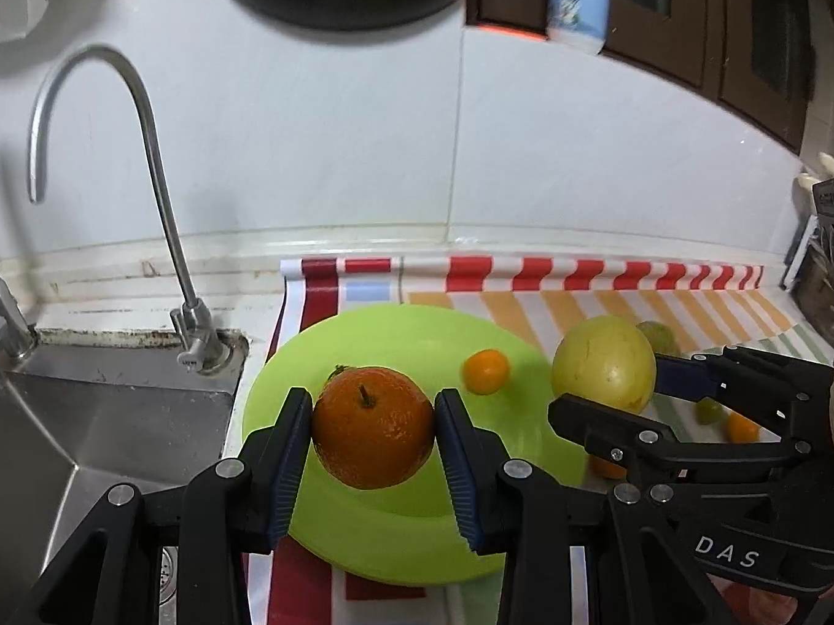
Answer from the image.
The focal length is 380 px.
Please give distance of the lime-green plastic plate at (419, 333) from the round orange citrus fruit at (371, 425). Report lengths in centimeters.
About 19.7 cm.

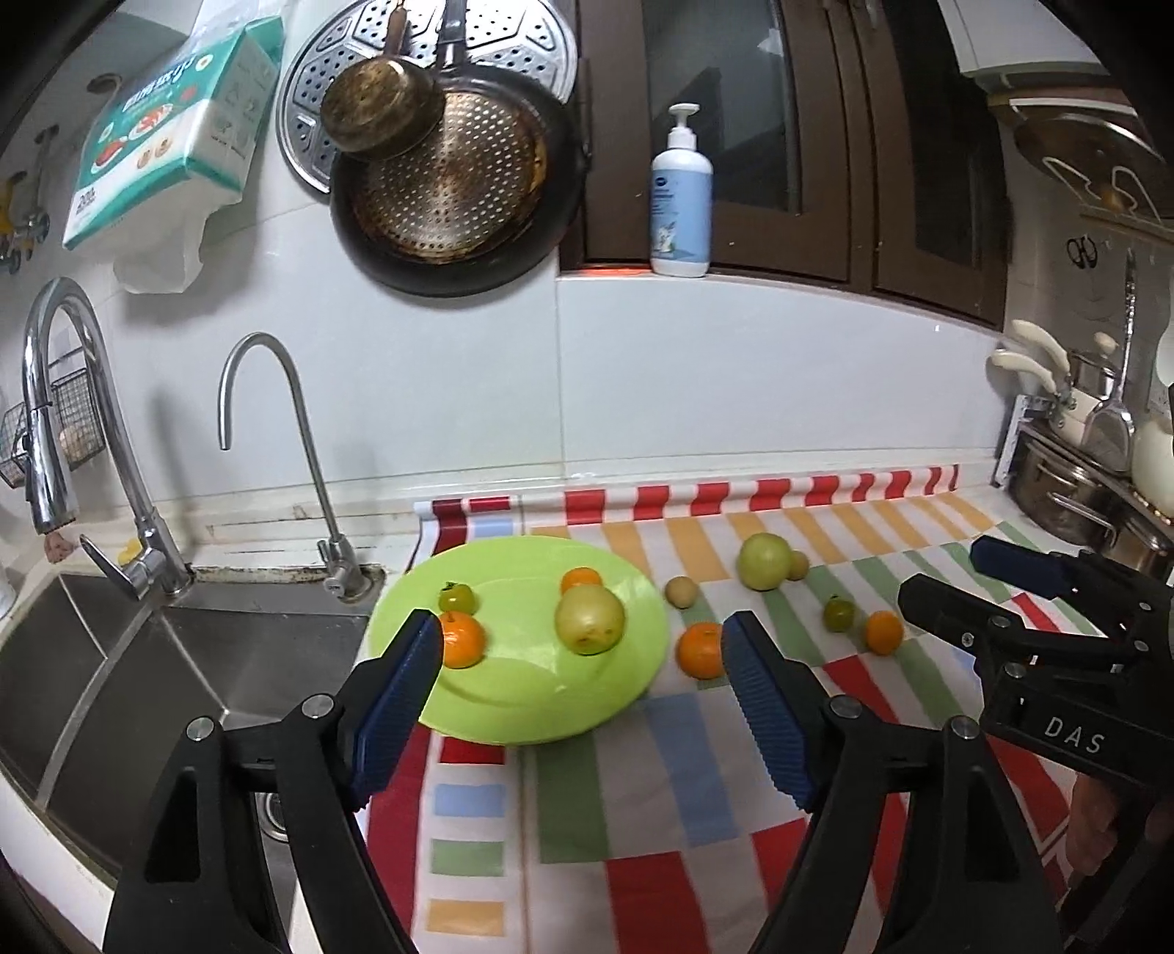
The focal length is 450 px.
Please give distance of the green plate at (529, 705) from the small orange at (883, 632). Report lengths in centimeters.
About 26.2 cm.

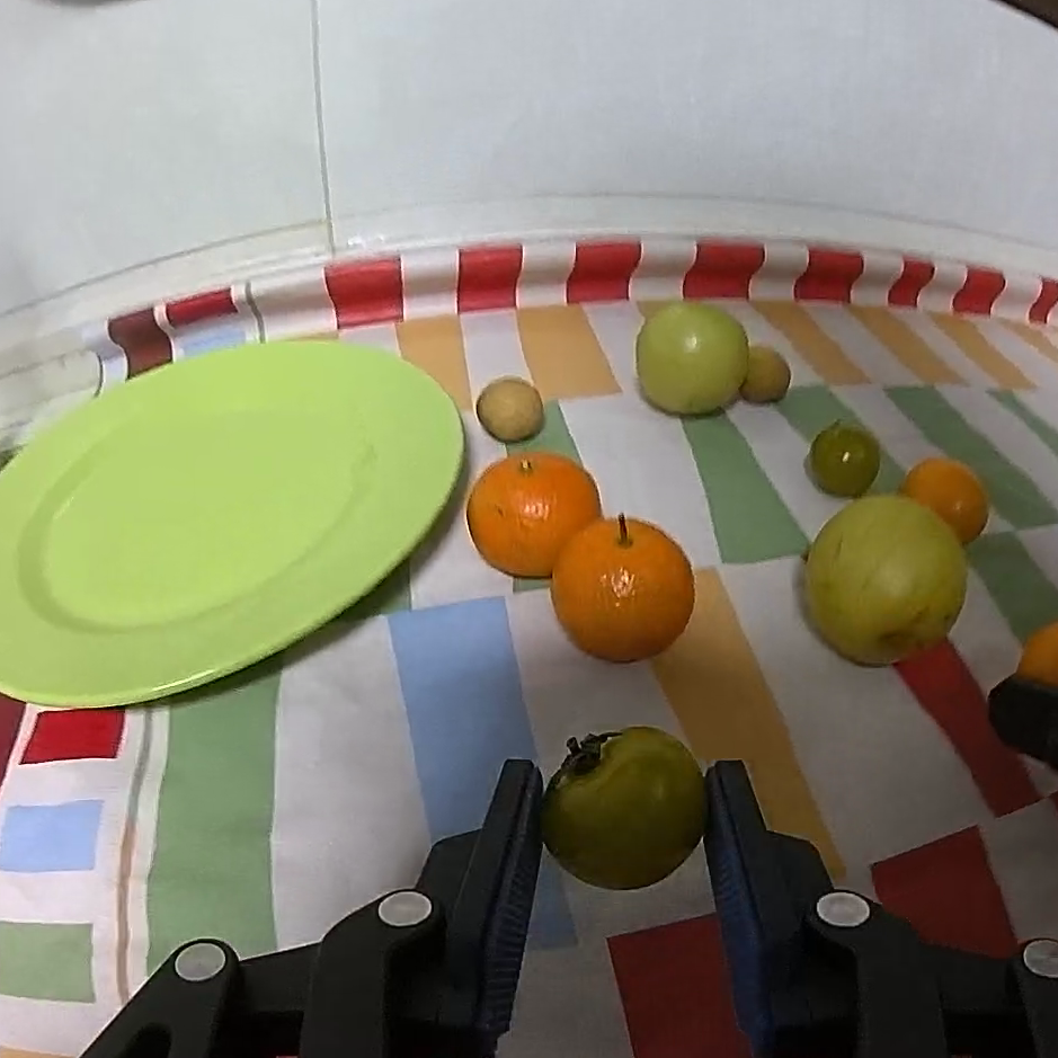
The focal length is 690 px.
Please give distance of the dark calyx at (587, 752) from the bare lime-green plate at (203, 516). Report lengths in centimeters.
About 19.5 cm.

